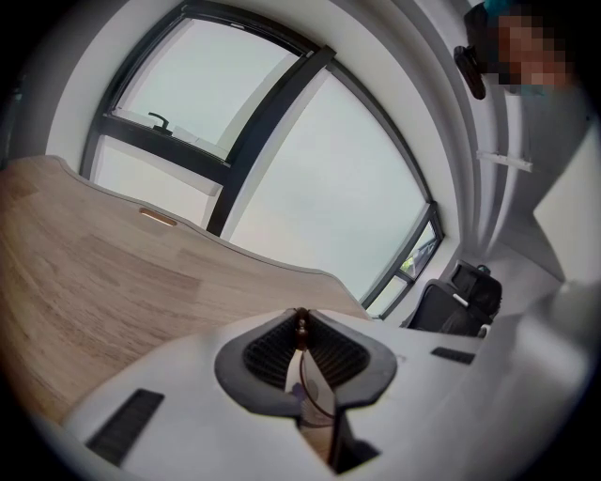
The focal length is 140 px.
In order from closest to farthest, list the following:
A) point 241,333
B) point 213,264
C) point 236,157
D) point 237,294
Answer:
point 241,333 < point 237,294 < point 213,264 < point 236,157

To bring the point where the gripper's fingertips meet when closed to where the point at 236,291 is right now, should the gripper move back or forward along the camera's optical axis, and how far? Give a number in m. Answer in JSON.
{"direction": "forward", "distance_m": 0.135}

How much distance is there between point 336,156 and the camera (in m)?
0.78

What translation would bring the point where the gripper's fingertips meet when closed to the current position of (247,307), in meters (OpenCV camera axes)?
(-0.100, 0.066, 0.117)

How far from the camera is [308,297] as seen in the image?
1.185 ft

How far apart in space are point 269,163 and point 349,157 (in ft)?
1.65

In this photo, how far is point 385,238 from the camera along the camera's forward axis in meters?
1.22

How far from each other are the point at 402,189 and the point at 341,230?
707 millimetres

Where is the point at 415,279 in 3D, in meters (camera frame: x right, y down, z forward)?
(1.736, 0.595, 1.749)

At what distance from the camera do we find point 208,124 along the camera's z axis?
0.50 metres

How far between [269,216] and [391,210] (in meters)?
1.02

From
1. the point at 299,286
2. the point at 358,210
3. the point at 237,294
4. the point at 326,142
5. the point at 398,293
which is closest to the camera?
the point at 237,294

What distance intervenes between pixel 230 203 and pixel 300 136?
1.680 ft

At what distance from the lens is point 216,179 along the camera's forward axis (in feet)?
1.87

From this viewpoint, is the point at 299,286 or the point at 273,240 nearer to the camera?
the point at 299,286

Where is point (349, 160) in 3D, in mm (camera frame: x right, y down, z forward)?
(318, -510, 810)

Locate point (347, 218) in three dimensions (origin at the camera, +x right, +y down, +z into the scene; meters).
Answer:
(0.345, -0.155, 0.985)

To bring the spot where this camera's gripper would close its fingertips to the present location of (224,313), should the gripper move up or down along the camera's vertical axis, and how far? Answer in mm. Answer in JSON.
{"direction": "down", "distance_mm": 61}

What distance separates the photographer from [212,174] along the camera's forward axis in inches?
21.82

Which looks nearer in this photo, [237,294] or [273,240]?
[237,294]

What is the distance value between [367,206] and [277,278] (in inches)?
36.46

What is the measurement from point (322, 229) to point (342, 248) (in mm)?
260

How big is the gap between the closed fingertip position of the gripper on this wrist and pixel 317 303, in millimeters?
274

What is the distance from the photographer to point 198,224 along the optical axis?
667mm

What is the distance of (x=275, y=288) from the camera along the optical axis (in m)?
0.32

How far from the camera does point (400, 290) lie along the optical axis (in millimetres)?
1867
